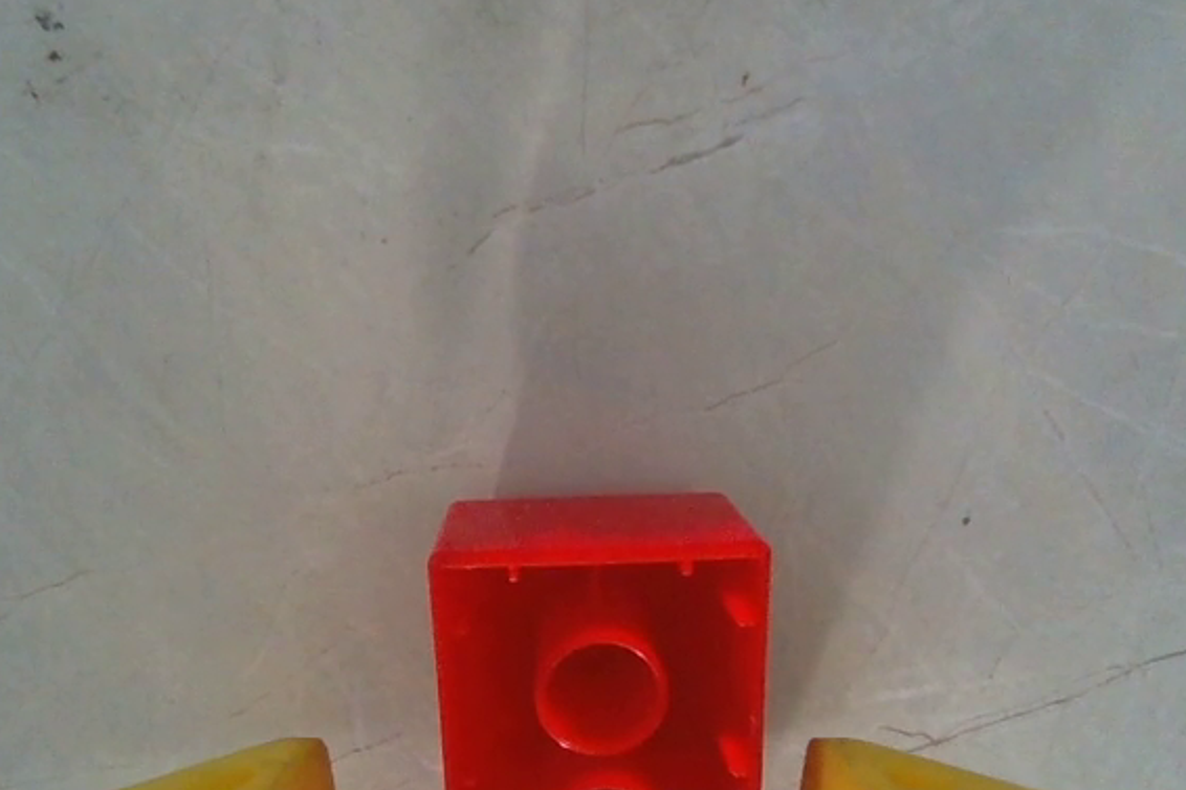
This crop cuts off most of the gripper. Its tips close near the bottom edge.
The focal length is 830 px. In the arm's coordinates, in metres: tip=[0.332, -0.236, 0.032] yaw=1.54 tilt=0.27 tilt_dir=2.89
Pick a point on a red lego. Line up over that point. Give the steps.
Red lego: pixel (602, 621)
Going straight down, the gripper lands at: (567, 783)
Error right in the image ≈ 0.003 m
Error up in the image ≈ 0.023 m
Image right, in the arm's axes = (cos(yaw), sin(yaw)) = (cos(1.54), sin(1.54)) = (0.031, 1.000)
Image up, in the arm's axes = (-sin(yaw), cos(yaw)) = (-1.000, 0.031)
Move = error right × image right + error up × image up = 0.003 × (0.031, 1.000) + 0.023 × (-1.000, 0.031) = (-0.023, 0.004) m
Target = tip + move = (0.332, -0.236) + (-0.023, 0.004) = (0.309, -0.232) m
Distance to move = √((-0.023)² + 0.004²) = 0.023 m
Lined up already (within 0.02 m)? 0.023 ≥ 0.02, so no
